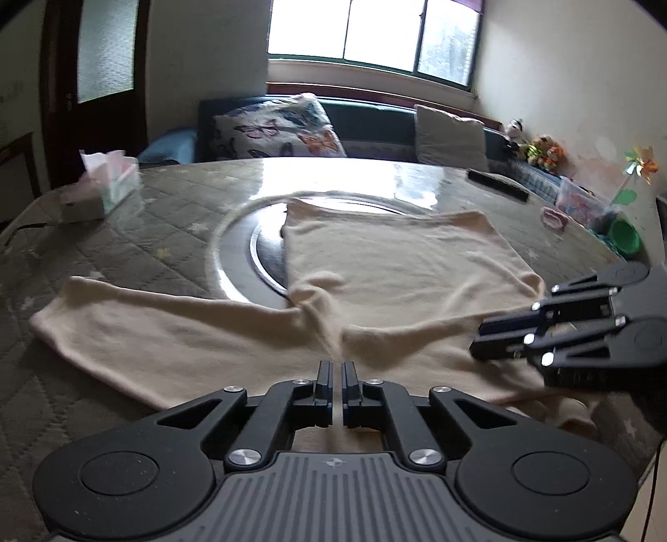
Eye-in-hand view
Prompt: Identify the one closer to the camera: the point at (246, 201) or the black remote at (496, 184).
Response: The point at (246, 201).

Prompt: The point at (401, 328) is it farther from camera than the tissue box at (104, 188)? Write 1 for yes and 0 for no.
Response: 0

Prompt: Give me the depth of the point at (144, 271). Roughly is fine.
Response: 10 in.

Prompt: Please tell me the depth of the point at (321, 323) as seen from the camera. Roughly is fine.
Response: 8 in.

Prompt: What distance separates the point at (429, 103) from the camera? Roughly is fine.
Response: 88 in.

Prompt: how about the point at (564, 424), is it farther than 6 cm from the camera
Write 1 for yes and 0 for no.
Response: 1

